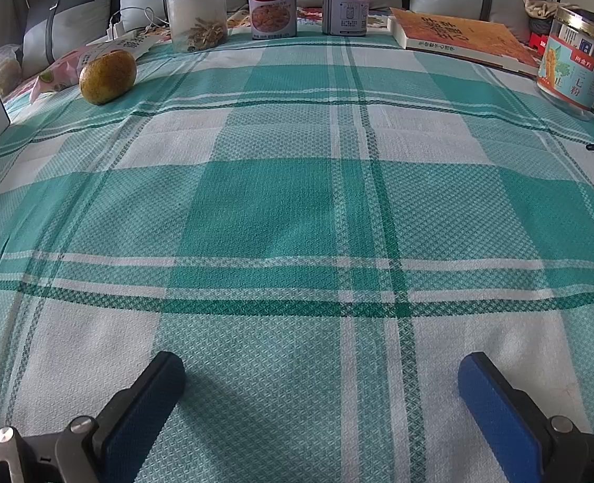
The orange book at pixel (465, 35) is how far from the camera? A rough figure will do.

34 centimeters.

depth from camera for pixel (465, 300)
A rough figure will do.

12 centimeters.

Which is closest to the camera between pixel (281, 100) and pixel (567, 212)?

Pixel (567, 212).

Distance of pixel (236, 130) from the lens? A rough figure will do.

21 centimeters.

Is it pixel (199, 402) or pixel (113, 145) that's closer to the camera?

Pixel (199, 402).

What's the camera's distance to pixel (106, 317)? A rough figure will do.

12 centimeters.

